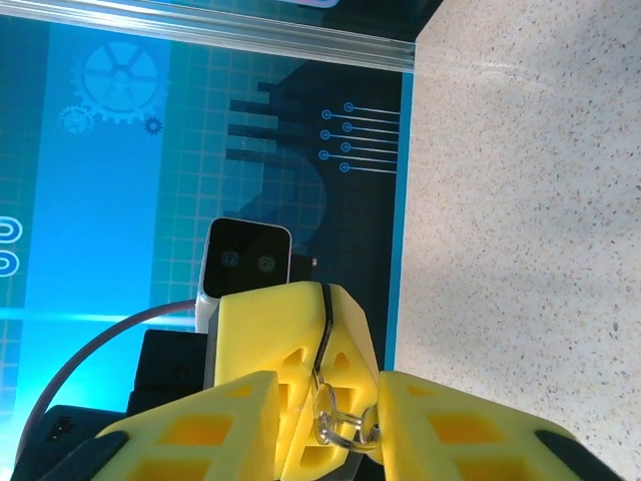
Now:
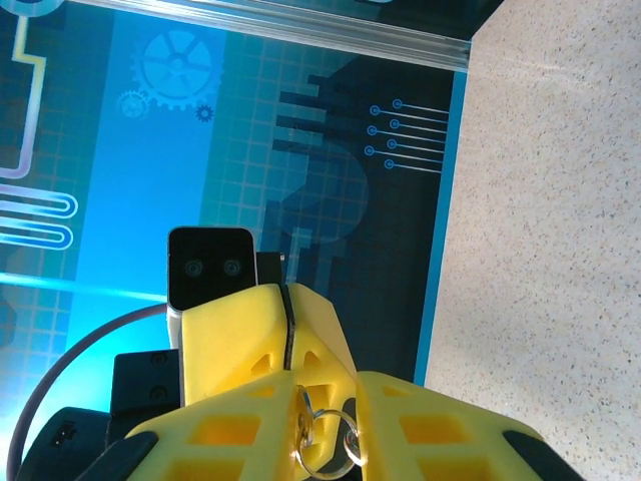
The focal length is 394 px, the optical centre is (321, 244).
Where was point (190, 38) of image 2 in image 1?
[133, 49]
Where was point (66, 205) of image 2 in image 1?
[9, 229]
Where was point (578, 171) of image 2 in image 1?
[516, 166]
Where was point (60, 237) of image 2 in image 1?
[5, 263]
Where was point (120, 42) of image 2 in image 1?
[58, 56]
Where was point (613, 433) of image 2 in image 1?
[560, 419]
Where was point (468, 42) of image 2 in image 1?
[412, 44]
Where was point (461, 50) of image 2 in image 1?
[407, 52]
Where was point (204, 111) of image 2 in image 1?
[153, 124]
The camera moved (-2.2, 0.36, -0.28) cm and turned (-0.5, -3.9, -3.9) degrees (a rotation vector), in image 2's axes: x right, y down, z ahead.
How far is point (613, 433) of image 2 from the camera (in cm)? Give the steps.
In image 1: (560, 419)
Lens distortion: small
With the camera's turn undone = (560, 419) rotated by (0.5, 3.9, 3.9) degrees = (584, 440)
Parallax in x = 584 - 613 = -29 px
Pixels from centre = 584 - 321 = 263 px
Depth = (focal length · move right - pixels from centre · move ahead) / parallax = (394 · (-2.2) - 263 · (-0.28)) / (-29) = (-866.8 - (-73.64)) / (-29) = -793.16 / (-29) = 27.4 cm
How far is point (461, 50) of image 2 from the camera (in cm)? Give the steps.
In image 1: (407, 52)
Lens distortion: small
With the camera's turn undone = (407, 52) rotated by (0.5, 3.9, 3.9) degrees = (449, 51)
Parallax in x = 449 - 461 = -12 px
Pixels from centre = 449 - 321 = 128 px
Depth = (focal length · move right - pixels from centre · move ahead) / parallax = (394 · (-2.2) - 128 · (-0.28)) / (-12) = (-866.8 - (-35.84)) / (-12) = -830.96 / (-12) = 69.2 cm
